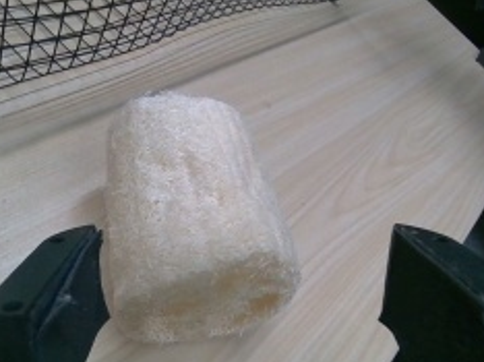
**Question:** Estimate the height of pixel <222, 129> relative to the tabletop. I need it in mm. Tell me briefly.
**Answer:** It's 60 mm up.

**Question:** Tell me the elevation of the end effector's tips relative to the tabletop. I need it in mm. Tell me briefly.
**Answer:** The drop is 76 mm.

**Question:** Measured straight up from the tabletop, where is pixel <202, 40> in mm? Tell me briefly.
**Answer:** Its height is 0 mm.

